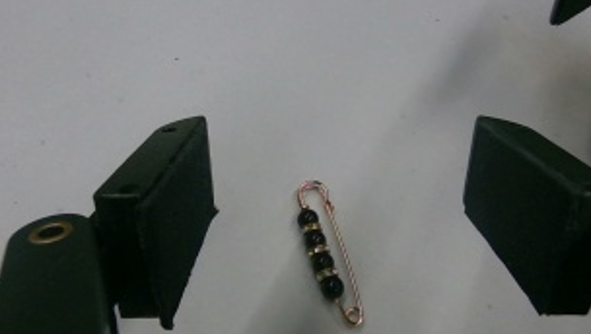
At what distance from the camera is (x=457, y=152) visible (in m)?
0.186

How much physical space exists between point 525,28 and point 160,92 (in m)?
0.212

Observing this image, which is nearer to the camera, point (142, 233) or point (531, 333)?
point (142, 233)

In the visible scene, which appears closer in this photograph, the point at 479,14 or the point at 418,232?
the point at 418,232

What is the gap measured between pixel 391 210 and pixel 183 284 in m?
0.098

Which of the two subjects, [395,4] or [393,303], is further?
[395,4]

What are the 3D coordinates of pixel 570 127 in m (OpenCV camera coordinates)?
(0.137, -0.020, 0.203)

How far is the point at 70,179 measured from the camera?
0.155m

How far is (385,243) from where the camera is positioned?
155 millimetres

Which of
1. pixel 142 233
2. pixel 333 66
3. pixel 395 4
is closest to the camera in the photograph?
pixel 142 233

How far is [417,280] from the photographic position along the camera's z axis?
0.148m

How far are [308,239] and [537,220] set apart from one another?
0.274 feet

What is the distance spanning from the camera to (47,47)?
194mm

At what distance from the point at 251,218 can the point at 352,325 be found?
51 mm

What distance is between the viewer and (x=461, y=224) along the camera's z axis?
6.45 inches

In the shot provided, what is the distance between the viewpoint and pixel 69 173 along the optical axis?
0.157 metres

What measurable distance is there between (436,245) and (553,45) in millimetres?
163

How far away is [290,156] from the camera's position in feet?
0.570

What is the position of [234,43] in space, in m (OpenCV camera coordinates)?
(-0.030, -0.062, 0.210)

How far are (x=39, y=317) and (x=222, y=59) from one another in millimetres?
165

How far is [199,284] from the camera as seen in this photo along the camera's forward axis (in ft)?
0.453

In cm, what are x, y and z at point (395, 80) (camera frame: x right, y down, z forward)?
(5.0, -4.3, 20.8)

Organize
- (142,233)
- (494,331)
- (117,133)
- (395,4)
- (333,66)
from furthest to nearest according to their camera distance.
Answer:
(395,4) > (333,66) > (117,133) > (494,331) > (142,233)
